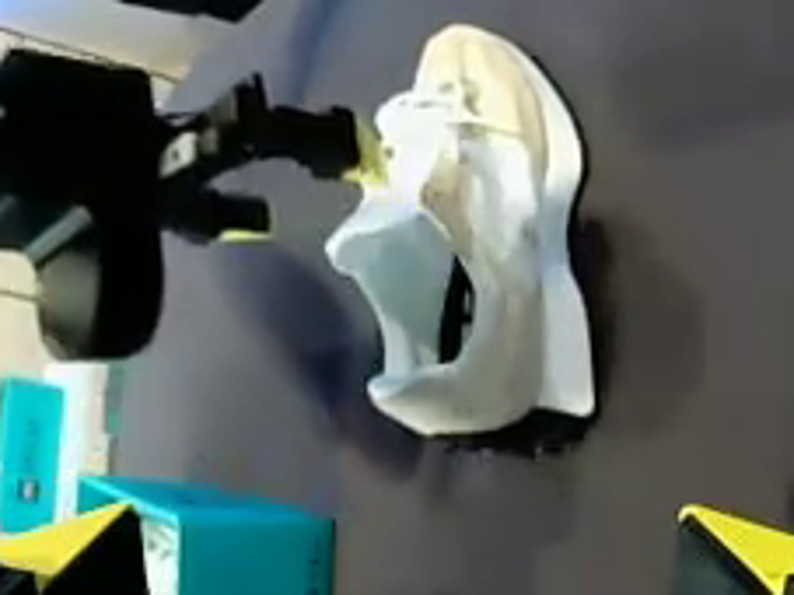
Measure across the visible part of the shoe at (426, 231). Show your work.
True size ≈ 13.8 cm
Edges: (333, 236), (567, 225)
Apparent size = sqrt((567 - 333)^2 + (236 - 225)^2) = 234 px
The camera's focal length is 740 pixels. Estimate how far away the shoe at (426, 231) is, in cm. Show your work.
Depth = focal length * true size / apparent size = 740 * 13.8 / 234 = 43.6 cm
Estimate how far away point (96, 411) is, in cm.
184.8
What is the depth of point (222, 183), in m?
0.940
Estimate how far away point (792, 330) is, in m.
0.325
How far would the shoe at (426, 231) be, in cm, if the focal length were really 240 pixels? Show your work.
Depth = focal length * true size / apparent size = 240 * 13.8 / 234 = 14.2 cm
